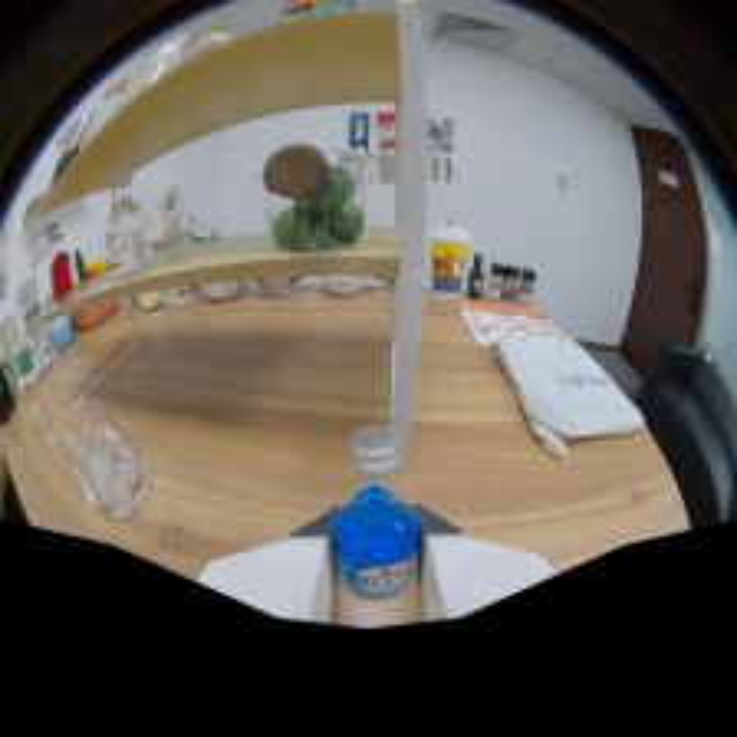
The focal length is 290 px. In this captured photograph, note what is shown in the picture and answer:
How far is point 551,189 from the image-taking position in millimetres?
1426

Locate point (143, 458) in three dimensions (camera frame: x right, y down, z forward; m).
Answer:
(-0.207, 0.081, 0.192)

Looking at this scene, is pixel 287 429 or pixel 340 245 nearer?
pixel 340 245

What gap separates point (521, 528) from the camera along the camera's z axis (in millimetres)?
164

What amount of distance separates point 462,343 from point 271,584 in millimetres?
390

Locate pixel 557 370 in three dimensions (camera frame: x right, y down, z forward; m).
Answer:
(0.239, 0.000, 0.308)

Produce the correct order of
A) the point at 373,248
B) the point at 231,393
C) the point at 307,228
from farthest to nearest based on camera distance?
the point at 231,393 → the point at 373,248 → the point at 307,228

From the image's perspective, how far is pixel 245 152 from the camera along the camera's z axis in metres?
1.47

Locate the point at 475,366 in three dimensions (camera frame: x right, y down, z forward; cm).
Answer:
(13.6, -0.5, 35.0)

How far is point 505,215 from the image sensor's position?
63.55 inches

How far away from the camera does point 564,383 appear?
28.3 centimetres

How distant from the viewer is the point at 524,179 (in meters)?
1.43

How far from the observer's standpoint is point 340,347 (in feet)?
1.28

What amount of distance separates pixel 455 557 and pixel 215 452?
0.735 ft

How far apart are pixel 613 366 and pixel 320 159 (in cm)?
280.3

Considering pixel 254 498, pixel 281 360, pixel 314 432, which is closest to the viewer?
pixel 254 498

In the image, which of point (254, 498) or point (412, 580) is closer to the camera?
point (412, 580)

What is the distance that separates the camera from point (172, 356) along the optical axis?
1.219 ft

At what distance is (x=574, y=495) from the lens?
178 millimetres

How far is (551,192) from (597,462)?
215.4 centimetres

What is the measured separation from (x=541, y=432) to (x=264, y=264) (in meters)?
0.26

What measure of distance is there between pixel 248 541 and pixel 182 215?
170.8 cm

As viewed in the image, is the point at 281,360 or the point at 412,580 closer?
the point at 412,580
